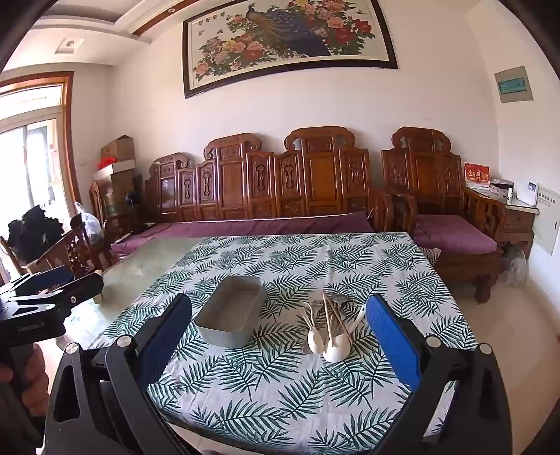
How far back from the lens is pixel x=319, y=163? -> About 1461 millimeters from the camera.
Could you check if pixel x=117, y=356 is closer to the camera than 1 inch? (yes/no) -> no
